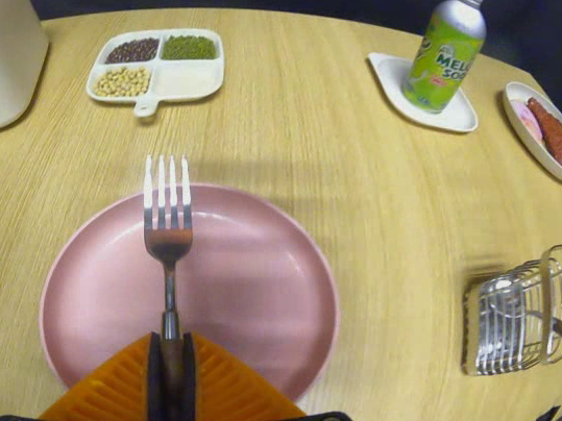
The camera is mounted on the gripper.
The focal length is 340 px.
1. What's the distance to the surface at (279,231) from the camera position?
~264mm.
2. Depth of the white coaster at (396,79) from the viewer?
~411mm.
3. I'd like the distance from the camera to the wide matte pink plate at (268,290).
~249mm.
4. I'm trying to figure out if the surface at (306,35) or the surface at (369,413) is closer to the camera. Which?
The surface at (369,413).
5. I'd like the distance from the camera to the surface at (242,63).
~396mm.
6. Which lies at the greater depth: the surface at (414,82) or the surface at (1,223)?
The surface at (414,82).
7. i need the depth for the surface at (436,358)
~249mm.
